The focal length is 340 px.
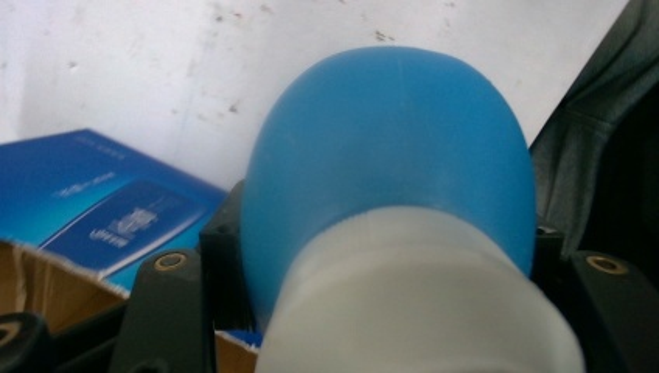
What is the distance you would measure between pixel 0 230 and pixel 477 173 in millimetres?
243

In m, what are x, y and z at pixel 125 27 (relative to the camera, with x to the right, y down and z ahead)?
(-0.181, -0.141, 0.295)

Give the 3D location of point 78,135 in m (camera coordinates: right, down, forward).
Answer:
(-0.234, -0.047, 0.312)

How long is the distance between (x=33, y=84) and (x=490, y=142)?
411 mm

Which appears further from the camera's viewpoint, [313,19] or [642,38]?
[642,38]

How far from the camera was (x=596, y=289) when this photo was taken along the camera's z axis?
0.07 m

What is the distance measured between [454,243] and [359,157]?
29mm

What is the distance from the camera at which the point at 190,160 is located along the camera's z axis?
332 mm

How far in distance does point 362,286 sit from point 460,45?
277 mm

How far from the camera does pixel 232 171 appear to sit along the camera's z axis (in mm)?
331

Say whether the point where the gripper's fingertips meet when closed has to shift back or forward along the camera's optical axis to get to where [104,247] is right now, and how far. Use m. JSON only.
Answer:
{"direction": "forward", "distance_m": 0.093}

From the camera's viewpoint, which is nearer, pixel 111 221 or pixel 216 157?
pixel 111 221

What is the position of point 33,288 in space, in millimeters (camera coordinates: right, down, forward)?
(-177, 61, 200)

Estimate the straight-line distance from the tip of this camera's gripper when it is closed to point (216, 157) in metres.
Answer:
0.25

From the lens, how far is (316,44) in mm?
286

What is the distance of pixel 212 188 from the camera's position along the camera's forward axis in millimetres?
332

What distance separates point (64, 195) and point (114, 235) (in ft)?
0.17

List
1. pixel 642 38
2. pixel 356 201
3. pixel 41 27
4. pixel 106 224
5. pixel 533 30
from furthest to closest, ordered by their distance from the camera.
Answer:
pixel 642 38 > pixel 41 27 > pixel 533 30 > pixel 106 224 > pixel 356 201

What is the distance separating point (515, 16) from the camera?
10.48 inches

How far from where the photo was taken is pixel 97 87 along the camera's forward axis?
12.45 inches

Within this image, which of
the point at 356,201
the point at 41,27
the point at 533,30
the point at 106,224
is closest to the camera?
the point at 356,201

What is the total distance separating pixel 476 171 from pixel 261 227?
5.5cm

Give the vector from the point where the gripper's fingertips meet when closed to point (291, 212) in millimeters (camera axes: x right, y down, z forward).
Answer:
(-19, -1, -32)

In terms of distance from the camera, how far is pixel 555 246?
91mm

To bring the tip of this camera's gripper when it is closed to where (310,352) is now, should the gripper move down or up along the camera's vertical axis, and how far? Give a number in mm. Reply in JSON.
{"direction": "down", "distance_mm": 19}

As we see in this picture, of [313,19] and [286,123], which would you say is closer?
[286,123]

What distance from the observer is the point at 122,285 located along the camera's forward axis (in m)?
0.19
